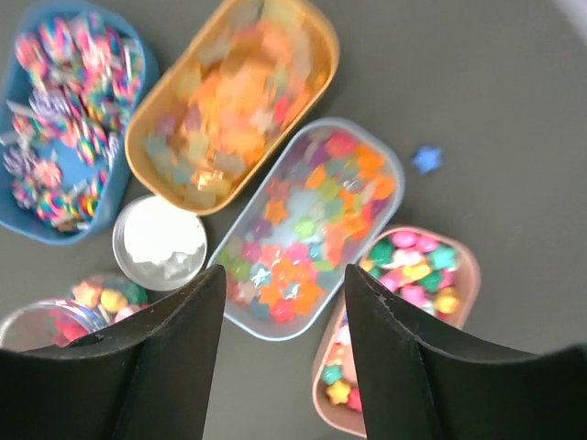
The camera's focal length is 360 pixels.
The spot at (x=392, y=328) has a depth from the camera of 8.2 cm.
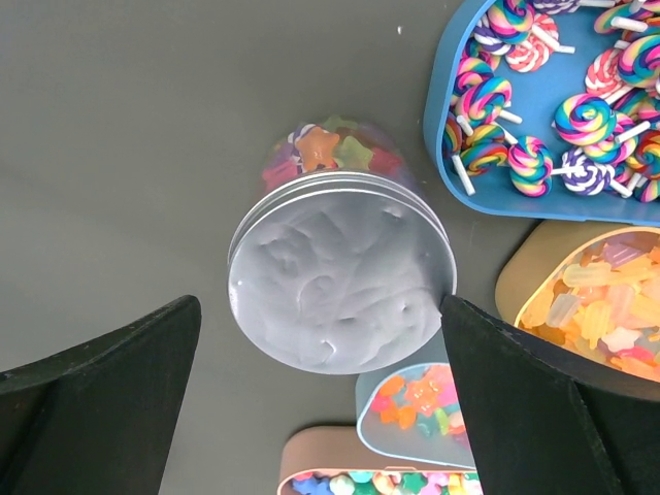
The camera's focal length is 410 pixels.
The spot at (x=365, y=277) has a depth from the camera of 14.2 cm.
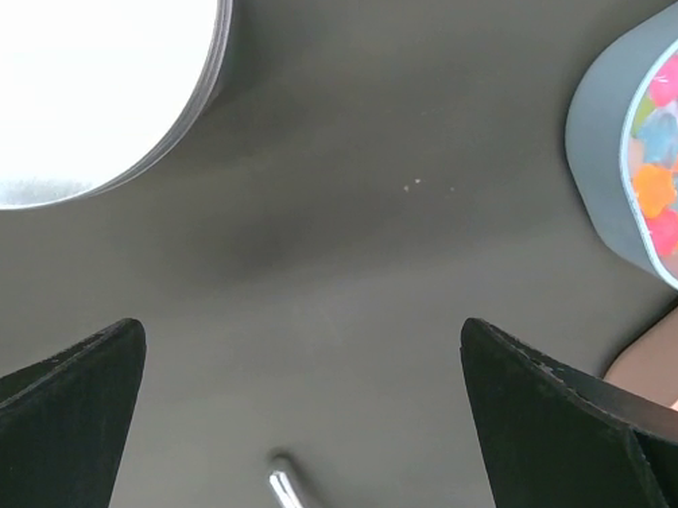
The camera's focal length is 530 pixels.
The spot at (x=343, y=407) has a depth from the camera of 24.1 cm.
